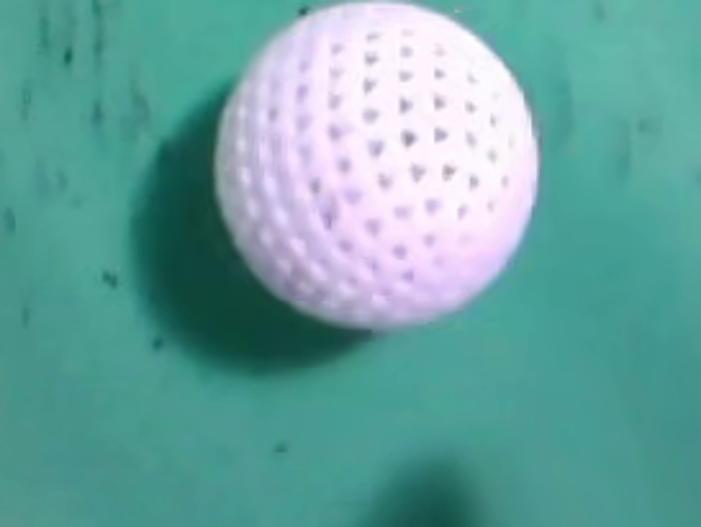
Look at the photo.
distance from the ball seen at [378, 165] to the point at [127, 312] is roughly 57 millimetres
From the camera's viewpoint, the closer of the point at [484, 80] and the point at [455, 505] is the point at [484, 80].
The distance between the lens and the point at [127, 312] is 184 millimetres.
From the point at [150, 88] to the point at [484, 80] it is 53 millimetres.
